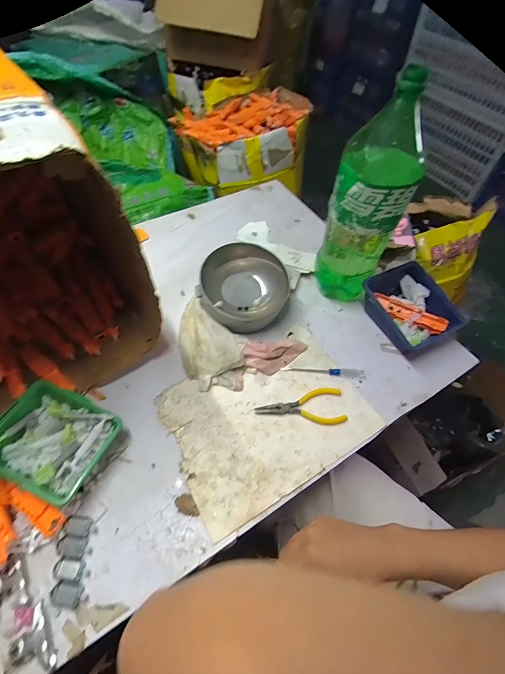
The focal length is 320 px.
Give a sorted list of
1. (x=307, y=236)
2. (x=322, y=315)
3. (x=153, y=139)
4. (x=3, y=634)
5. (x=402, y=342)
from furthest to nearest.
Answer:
(x=153, y=139), (x=307, y=236), (x=322, y=315), (x=402, y=342), (x=3, y=634)

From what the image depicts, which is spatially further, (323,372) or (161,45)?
(161,45)

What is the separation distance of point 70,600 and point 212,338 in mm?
339

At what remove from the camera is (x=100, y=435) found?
390 millimetres

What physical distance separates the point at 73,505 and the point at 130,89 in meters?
0.99

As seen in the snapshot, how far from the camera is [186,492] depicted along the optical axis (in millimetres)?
395

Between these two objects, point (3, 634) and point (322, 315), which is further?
point (322, 315)

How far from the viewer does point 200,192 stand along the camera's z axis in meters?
0.73

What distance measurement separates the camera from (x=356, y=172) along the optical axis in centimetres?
40.0

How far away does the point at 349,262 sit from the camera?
50.4cm

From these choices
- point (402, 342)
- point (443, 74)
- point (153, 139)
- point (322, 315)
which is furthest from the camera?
point (443, 74)

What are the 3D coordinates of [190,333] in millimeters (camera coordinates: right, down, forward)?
(-98, -5, 509)

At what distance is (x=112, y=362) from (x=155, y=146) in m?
0.70

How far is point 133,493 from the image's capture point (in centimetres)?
39.7

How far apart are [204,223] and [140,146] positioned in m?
0.42

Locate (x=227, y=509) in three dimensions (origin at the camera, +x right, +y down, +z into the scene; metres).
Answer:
(-0.031, 0.208, 0.387)

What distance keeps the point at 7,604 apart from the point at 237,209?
700 millimetres

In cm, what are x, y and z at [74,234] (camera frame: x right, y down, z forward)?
(-30.3, -17.4, 54.5)

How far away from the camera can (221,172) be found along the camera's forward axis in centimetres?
86.6

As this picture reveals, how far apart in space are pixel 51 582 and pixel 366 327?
0.54 meters

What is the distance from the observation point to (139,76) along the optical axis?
87.1 centimetres

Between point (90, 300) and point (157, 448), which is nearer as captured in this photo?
point (157, 448)

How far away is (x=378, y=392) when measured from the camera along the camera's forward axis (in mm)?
484
